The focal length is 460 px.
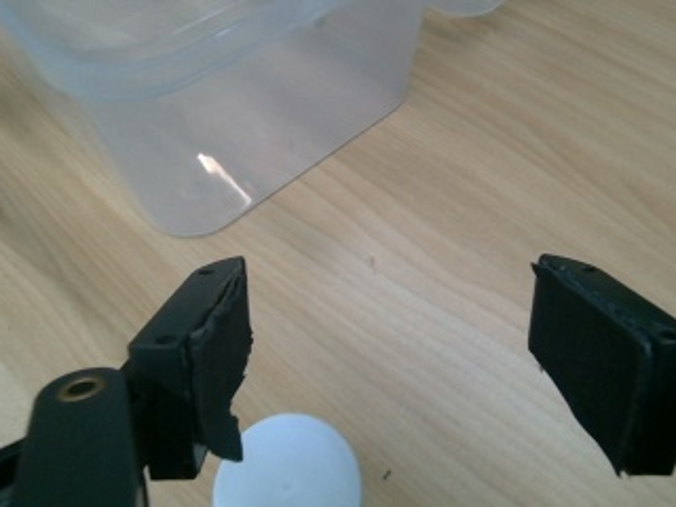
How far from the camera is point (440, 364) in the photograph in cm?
19.7

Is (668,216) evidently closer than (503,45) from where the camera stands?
Yes

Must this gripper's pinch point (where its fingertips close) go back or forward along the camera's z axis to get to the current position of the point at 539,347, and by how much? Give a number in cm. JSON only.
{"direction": "back", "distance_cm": 2.1}

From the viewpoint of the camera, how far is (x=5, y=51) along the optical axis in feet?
0.946

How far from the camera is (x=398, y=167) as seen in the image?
0.823 feet

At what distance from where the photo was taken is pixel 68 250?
22.0 centimetres

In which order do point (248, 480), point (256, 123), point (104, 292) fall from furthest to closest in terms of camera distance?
point (256, 123), point (104, 292), point (248, 480)

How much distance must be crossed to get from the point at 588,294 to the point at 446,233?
0.510ft

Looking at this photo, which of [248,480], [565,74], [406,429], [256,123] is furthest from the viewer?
[565,74]

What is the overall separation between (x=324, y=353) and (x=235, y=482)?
0.072 metres

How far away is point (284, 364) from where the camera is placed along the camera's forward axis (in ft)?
0.641

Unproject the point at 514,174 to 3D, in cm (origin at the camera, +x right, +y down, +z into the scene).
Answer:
(9.8, -4.4, 25.1)

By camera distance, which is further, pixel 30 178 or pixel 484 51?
pixel 484 51

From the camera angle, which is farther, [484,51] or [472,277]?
[484,51]

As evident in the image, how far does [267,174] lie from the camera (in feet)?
0.802

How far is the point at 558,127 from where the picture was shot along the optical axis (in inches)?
10.64

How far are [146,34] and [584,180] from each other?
28.5cm

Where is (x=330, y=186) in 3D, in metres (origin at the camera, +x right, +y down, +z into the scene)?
(-0.004, -0.035, 0.243)

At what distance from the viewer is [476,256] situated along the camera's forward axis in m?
0.224

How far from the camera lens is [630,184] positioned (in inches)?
9.86

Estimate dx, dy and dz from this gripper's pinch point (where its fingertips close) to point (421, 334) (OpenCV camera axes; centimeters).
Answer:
(2.5, 3.0, 9.1)

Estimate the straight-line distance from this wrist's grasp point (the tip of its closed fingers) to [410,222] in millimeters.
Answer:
126

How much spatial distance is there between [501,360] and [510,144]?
0.130 metres

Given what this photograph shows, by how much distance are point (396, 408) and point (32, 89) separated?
0.891 ft

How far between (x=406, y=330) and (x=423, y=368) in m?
0.018

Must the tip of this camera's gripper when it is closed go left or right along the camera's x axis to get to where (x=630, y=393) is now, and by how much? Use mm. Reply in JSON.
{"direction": "right", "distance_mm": 31}

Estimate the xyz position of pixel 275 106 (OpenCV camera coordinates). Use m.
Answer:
(-0.031, -0.073, 0.228)
